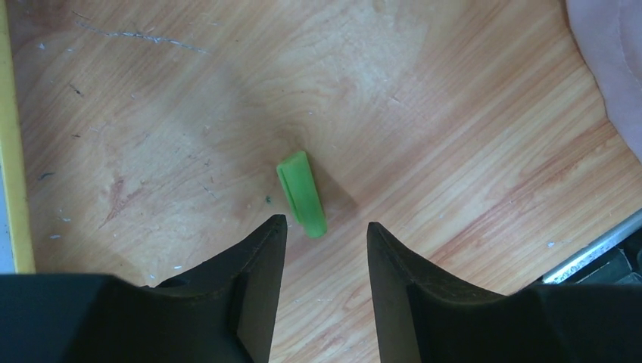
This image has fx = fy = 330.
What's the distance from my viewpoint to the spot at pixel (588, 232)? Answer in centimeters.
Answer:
19.2 cm
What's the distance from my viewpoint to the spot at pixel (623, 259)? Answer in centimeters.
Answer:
20.5 cm
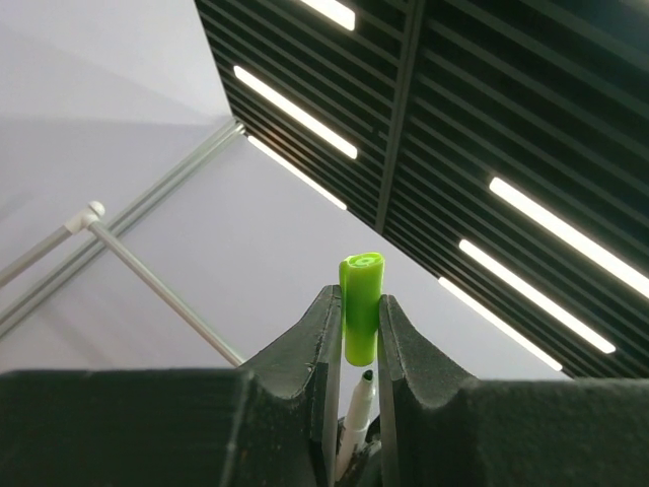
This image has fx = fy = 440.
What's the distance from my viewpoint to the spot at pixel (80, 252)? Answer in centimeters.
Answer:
92.9 cm
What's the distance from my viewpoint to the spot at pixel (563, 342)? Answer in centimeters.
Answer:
290.9 cm
